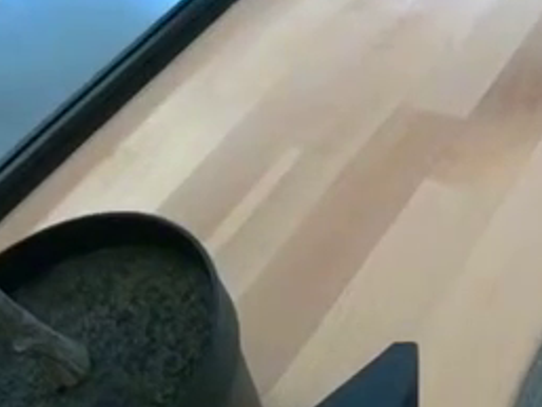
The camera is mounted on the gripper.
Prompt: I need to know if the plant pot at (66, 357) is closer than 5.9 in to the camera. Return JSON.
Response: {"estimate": false}

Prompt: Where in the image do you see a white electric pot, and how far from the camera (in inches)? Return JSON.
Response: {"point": null, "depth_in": null}

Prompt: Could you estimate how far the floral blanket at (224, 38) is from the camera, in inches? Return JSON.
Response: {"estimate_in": null}

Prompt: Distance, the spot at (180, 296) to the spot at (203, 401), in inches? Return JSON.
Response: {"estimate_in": 2.0}

